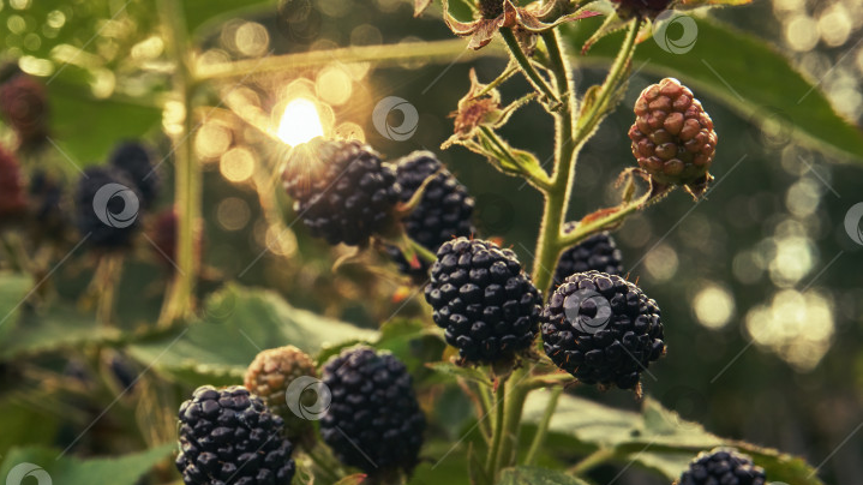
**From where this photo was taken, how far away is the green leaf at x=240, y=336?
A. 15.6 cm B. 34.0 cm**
B.

